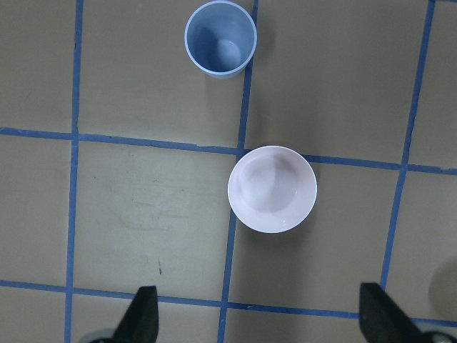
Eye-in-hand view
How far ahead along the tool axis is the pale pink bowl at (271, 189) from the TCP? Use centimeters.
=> 33 cm
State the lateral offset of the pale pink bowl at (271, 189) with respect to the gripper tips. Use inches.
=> 2 in to the right
